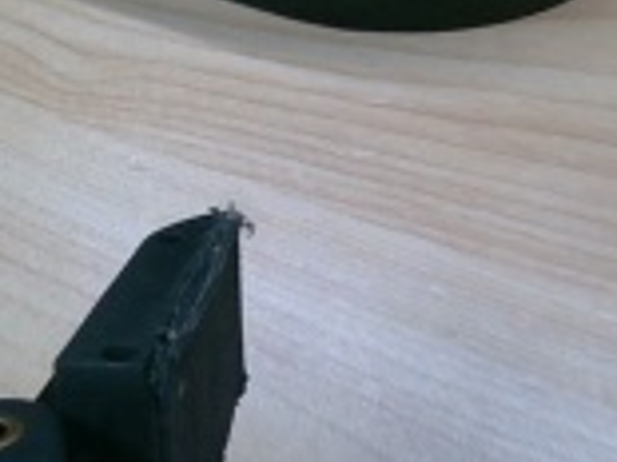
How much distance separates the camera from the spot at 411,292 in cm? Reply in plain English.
The spot at 411,292 has a depth from the camera of 15.9 cm.
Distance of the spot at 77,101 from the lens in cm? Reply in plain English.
Measured from the camera, the spot at 77,101 is 19.0 cm away.
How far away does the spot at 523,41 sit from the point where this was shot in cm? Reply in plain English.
The camera sees the spot at 523,41 at a depth of 19.7 cm.
